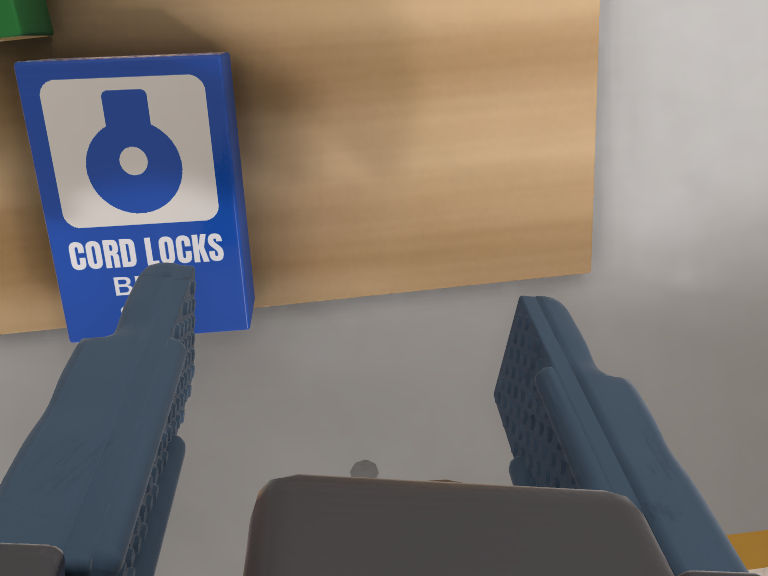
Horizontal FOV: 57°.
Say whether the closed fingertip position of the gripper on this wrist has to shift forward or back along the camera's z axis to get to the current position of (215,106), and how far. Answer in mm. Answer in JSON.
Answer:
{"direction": "forward", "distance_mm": 31}

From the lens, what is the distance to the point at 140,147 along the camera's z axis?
0.190 metres

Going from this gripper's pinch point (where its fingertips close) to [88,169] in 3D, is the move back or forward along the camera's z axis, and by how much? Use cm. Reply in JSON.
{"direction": "forward", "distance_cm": 3.2}

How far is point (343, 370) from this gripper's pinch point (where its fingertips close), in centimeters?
10.1

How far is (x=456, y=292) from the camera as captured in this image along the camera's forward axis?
0.826 ft

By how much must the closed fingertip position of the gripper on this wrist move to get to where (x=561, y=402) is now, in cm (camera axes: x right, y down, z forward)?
(3.7, 1.0, -3.5)

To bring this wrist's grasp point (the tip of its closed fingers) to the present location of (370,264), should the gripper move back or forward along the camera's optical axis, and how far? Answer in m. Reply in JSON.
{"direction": "forward", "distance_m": 0.078}

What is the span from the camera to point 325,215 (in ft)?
0.748

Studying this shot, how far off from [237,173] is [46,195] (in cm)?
5.1

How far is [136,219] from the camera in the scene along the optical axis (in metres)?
0.196

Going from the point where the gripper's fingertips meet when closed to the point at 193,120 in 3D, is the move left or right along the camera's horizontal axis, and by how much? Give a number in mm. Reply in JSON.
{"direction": "left", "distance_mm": 44}

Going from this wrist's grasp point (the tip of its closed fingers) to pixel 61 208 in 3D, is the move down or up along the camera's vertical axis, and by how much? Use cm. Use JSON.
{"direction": "up", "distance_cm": 3.2}

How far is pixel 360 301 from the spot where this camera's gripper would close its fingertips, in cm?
9.1

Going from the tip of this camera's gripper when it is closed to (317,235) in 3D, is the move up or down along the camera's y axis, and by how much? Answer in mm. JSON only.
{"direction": "up", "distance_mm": 27}

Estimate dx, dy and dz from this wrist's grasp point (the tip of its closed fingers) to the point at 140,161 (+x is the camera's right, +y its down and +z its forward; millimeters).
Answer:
(-59, -44, 33)

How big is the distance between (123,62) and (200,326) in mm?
75

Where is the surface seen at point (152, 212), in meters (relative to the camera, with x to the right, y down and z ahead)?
(-0.064, -0.021, 0.196)

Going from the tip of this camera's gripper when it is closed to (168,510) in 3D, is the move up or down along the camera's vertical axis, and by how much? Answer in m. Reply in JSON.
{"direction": "down", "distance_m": 0.027}

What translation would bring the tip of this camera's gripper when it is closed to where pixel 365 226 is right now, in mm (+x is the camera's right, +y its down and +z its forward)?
(1, -30, 73)
